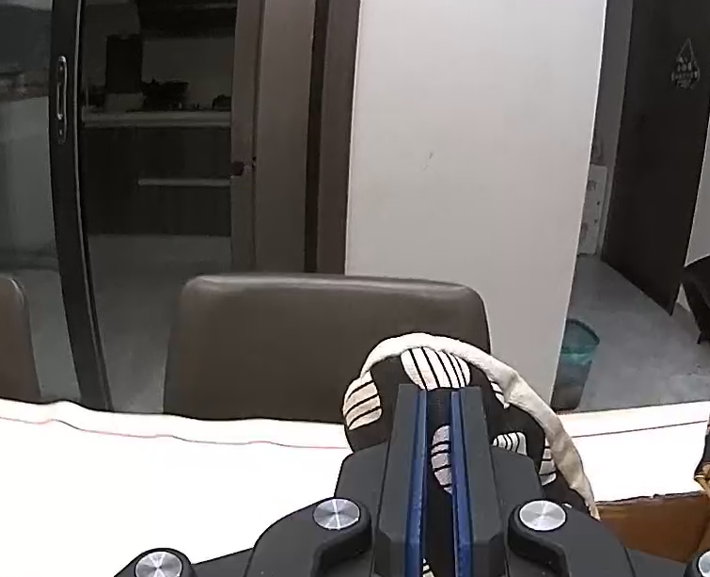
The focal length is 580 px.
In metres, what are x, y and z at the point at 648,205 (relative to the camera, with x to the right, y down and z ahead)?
(1.639, -0.458, 2.929)

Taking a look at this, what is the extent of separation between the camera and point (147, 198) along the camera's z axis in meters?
3.266

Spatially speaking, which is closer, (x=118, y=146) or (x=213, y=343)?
(x=213, y=343)

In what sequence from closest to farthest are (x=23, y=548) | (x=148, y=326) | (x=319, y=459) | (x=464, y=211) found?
(x=23, y=548), (x=319, y=459), (x=464, y=211), (x=148, y=326)

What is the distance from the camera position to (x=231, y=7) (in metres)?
3.160

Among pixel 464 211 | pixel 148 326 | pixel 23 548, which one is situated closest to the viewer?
pixel 23 548

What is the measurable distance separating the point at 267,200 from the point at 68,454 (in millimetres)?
1123

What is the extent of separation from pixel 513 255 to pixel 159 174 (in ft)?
8.097

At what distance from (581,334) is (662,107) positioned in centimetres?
174.1

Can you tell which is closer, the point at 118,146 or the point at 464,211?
the point at 464,211

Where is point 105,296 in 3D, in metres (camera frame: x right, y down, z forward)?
(-1.203, 0.052, 2.604)

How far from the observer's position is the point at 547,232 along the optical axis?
1.391m

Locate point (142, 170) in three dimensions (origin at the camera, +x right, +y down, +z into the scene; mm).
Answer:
(-1275, -672, 3224)

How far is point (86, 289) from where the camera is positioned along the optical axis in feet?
4.929

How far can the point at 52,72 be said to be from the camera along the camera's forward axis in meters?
1.282

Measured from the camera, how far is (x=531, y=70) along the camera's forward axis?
4.078 feet

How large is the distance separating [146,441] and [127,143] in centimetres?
304.4

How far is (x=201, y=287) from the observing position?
647mm

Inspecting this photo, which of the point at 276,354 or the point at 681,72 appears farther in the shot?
the point at 681,72

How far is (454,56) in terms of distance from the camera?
1230 mm

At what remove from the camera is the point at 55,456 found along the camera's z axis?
496mm

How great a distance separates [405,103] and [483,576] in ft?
4.219

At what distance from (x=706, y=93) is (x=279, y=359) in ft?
8.672
